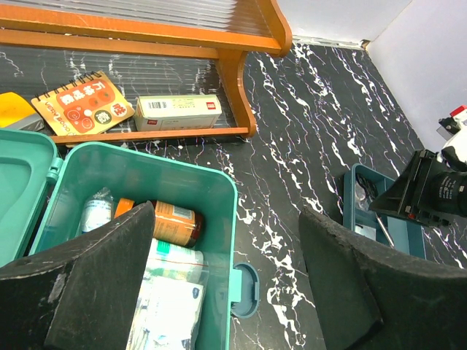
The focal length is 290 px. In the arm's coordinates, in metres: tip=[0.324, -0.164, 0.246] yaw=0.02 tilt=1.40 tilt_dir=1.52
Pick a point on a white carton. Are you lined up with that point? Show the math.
White carton: pixel (179, 111)
Going straight down, the gripper lands at: (164, 271)
Error right in the picture: about -0.003 m
Error up in the picture: about 0.210 m
Picture right, in the arm's axes = (cos(yaw), sin(yaw)) = (cos(0.02), sin(0.02)) = (1.000, 0.020)
Picture up, in the arm's axes = (-sin(yaw), cos(yaw)) = (-0.020, 1.000)
Move = error right * picture right + error up * picture up = -0.003 * (1.000, 0.020) + 0.210 * (-0.020, 1.000) = (-0.007, 0.210) m
Goal = tip + move = (0.324, -0.164) + (-0.007, 0.210) = (0.317, 0.046) m
Length of the move = sqrt((-0.007)^2 + 0.210^2) = 0.210 m
Lined up (within 0.02 m)? 0.210 >= 0.02, so no
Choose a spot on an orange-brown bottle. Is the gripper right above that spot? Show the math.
Orange-brown bottle: pixel (171, 222)
Going straight down, the gripper lands at: (164, 271)
Error right in the picture: about 0.005 m
Error up in the picture: about 0.056 m
Picture right, in the arm's axes = (cos(yaw), sin(yaw)) = (cos(0.02), sin(0.02)) = (1.000, 0.020)
Picture up, in the arm's axes = (-sin(yaw), cos(yaw)) = (-0.020, 1.000)
Move = error right * picture right + error up * picture up = 0.005 * (1.000, 0.020) + 0.056 * (-0.020, 1.000) = (0.004, 0.056) m
Goal = tip + move = (0.324, -0.164) + (0.004, 0.056) = (0.328, -0.108) m
Length of the move = sqrt(0.004^2 + 0.056^2) = 0.056 m
Lined up (within 0.02 m)? 0.056 >= 0.02, so no
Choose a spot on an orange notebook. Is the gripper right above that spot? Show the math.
Orange notebook: pixel (84, 102)
Going straight down, the gripper lands at: (164, 271)
Error right in the picture: about -0.126 m
Error up in the picture: about 0.220 m
Picture right, in the arm's axes = (cos(yaw), sin(yaw)) = (cos(0.02), sin(0.02)) = (1.000, 0.020)
Picture up, in the arm's axes = (-sin(yaw), cos(yaw)) = (-0.020, 1.000)
Move = error right * picture right + error up * picture up = -0.126 * (1.000, 0.020) + 0.220 * (-0.020, 1.000) = (-0.130, 0.217) m
Goal = tip + move = (0.324, -0.164) + (-0.130, 0.217) = (0.194, 0.053) m
Length of the move = sqrt((-0.130)^2 + 0.217^2) = 0.253 m
Lined up (within 0.02 m)? 0.253 >= 0.02, so no
